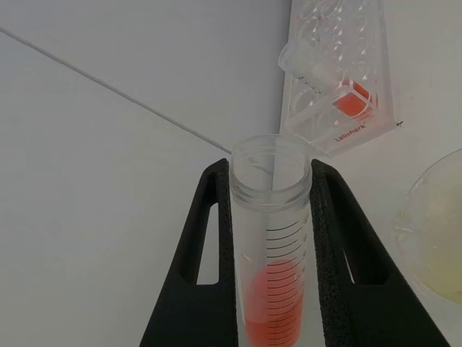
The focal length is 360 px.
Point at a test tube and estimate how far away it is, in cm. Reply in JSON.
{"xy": [303, 62], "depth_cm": 32.2}
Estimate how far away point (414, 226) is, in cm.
20.7
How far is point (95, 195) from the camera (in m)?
0.34
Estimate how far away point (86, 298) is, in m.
0.31
